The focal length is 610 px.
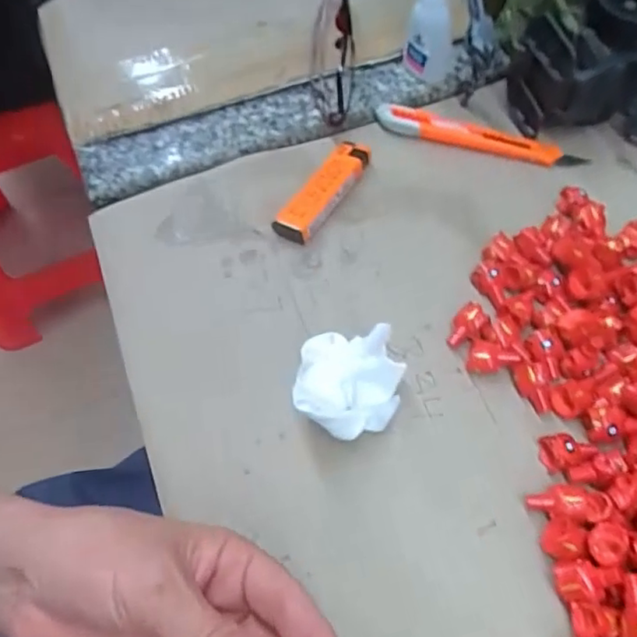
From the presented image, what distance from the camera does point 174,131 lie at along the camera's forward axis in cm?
41.5

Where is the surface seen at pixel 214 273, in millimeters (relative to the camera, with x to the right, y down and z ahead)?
(-61, -26, 356)

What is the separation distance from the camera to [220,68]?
43.6 centimetres

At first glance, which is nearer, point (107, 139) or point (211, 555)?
point (211, 555)

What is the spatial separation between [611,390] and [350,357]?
0.127m

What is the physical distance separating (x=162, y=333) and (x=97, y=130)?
16.4 centimetres

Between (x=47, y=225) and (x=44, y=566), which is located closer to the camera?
(x=44, y=566)

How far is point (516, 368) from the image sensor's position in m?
0.307

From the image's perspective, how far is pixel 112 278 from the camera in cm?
36.0

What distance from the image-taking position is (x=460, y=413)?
0.307m

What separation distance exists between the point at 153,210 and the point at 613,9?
29.3cm

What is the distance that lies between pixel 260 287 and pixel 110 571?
7.07 inches

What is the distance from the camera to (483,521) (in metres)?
0.276

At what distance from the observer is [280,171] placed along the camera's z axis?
394mm

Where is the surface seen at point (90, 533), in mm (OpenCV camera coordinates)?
(-82, 78, 220)

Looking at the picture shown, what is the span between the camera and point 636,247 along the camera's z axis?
0.340 metres

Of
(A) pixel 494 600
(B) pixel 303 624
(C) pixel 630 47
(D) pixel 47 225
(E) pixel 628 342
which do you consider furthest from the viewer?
(D) pixel 47 225

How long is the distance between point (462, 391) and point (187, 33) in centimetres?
34.3

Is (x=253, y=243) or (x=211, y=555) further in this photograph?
(x=253, y=243)

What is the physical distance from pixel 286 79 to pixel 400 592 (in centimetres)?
33.8

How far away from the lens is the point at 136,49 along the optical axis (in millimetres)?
459

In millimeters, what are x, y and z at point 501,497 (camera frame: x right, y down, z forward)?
(84, 83, 281)

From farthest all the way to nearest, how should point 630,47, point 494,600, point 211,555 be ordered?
point 630,47 → point 494,600 → point 211,555
